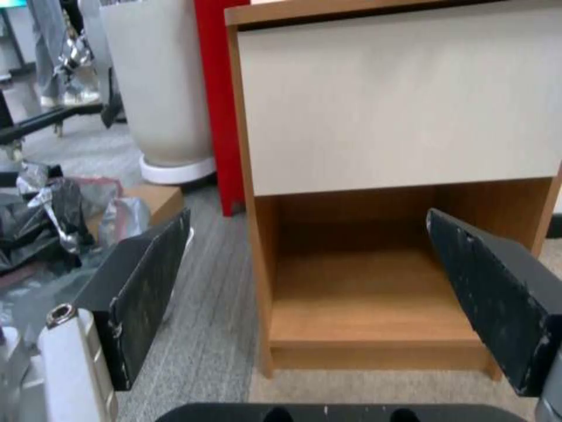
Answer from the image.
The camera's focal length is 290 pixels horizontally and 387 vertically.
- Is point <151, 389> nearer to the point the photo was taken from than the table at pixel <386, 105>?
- No
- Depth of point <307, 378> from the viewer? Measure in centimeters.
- 51.5 cm
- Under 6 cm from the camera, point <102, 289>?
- No
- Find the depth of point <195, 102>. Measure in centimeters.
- 96.5 cm
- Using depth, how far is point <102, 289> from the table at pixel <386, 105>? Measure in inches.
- 12.4 in
